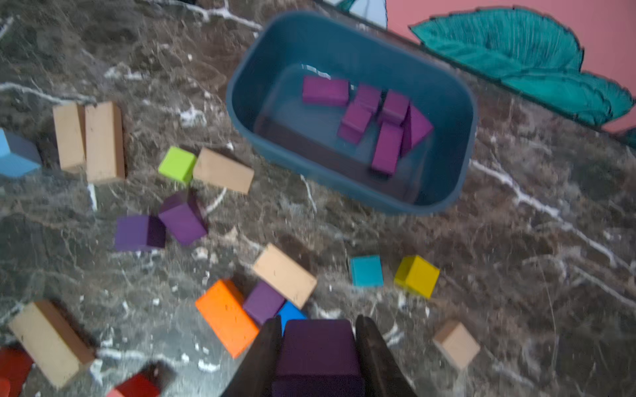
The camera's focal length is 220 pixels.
Give an estimate of the distance between the spot at column 342, row 81 and the spot at column 250, row 237. In cm, please. Leave out the unit.

21.6

How far does the spot at column 250, row 237 lie from the point of view of this shot? In cm, please. Leave out the unit.

25.0

Compute the norm of the vector from the spot at column 427, row 259 to the spot at column 530, row 350. In cm, please. Leave out the unit.

14.1

Tell me how far into the scene the spot at column 427, row 259 sits, measured from the camera. In cm, please. Leave out the unit.

26.1

Can you tell how far the spot at column 389, row 68 is from the camera? In cm, please. Leave out the unit.

26.5

please estimate depth for the spot at column 423, row 374
In cm, please. Leave out the unit.

23.1

How far is the spot at column 77, row 201 to the spot at column 389, row 68? In cm, please. Leave out the unit.

38.0

